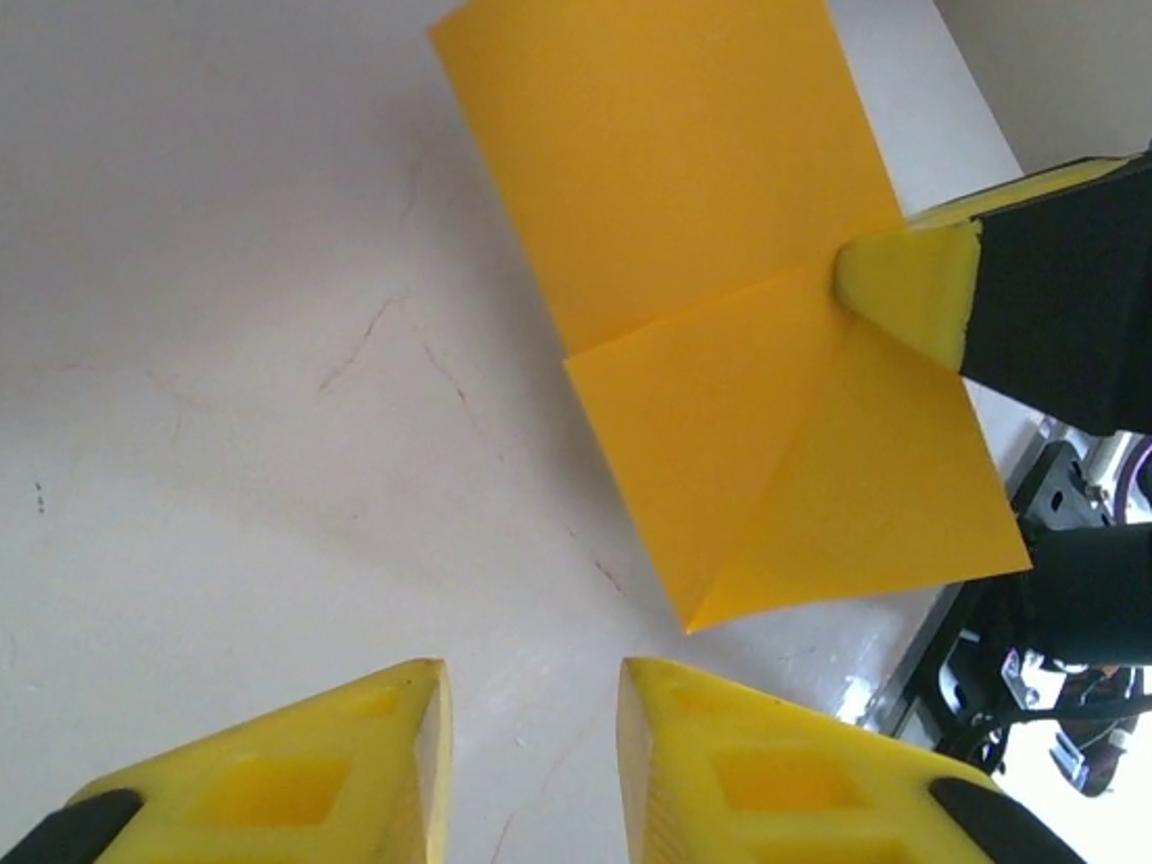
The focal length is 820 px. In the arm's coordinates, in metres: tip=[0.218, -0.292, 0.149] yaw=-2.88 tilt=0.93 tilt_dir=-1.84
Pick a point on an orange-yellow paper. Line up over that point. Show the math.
Orange-yellow paper: pixel (656, 92)
Spot straight below the gripper: (233, 682)
Error right in the picture ~ 0.070 m
Error up in the picture ~ 0.143 m
Picture right, in the arm's axes = (cos(yaw), sin(yaw)) = (cos(-2.88), sin(-2.88)) = (-0.966, -0.259)
Picture up, in the arm's axes = (-sin(yaw), cos(yaw)) = (0.259, -0.966)
Move = error right * picture right + error up * picture up = 0.070 * (-0.966, -0.259) + 0.143 * (0.259, -0.966) = (-0.031, -0.156) m
New position = tip + move = (0.218, -0.292) + (-0.031, -0.156) = (0.187, -0.448) m
Distance to move = sqrt((-0.031)**2 + (-0.156)**2) = 0.159 m
Lined up before the move (within 0.02 m)? 0.159 >= 0.02, so no
